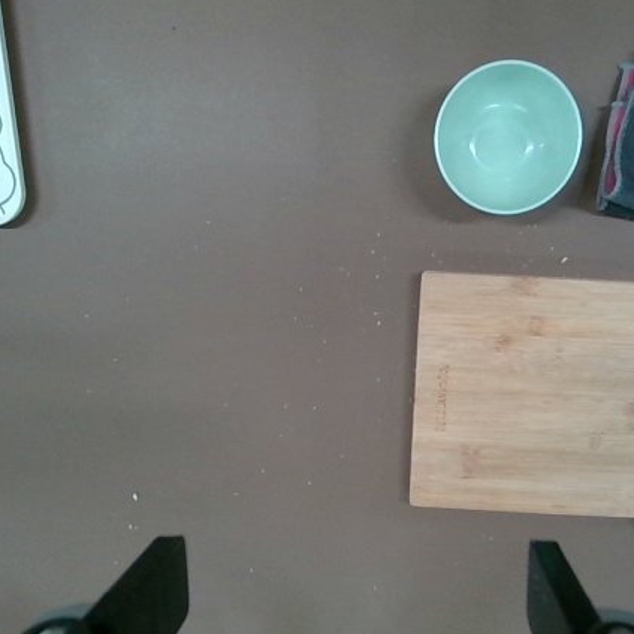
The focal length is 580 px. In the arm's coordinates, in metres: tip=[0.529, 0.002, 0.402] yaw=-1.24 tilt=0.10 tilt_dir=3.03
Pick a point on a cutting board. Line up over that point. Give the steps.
Cutting board: pixel (536, 374)
Going straight down, the gripper lands at: (403, 320)
Offset right in the picture ≈ 0.126 m
Offset up in the picture ≈ -0.050 m
Picture right, in the arm's axes = (cos(yaw), sin(yaw)) = (cos(-1.24), sin(-1.24)) = (0.325, -0.946)
Picture up, in the arm's axes = (-sin(yaw), cos(yaw)) = (0.946, 0.325)
Move = offset right × picture right + offset up × picture up = 0.126 × (0.325, -0.946) + (-0.050) × (0.946, 0.325) = (-0.006, -0.135) m
Goal = tip + move = (0.529, 0.002) + (-0.006, -0.135) = (0.523, -0.133) m
Length of the move = √((-0.006)² + (-0.135)²) = 0.135 m
Lined up before moving (within 0.02 m)? 0.135 ≥ 0.02, so no
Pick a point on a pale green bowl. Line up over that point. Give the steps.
Pale green bowl: pixel (509, 132)
Going straight down, the gripper lands at: (403, 320)
Offset right in the picture ≈ 0.094 m
Offset up in the picture ≈ 0.170 m
Picture right, in the arm's axes = (cos(yaw), sin(yaw)) = (cos(-1.24), sin(-1.24)) = (0.325, -0.946)
Picture up, in the arm's axes = (-sin(yaw), cos(yaw)) = (0.946, 0.325)
Move = offset right × picture right + offset up × picture up = 0.094 × (0.325, -0.946) + 0.170 × (0.946, 0.325) = (0.191, -0.034) m
Goal = tip + move = (0.529, 0.002) + (0.191, -0.034) = (0.720, -0.032) m
Length of the move = √(0.191² + (-0.034)²) = 0.194 m
Lined up before moving (within 0.02 m)? 0.194 ≥ 0.02, so no
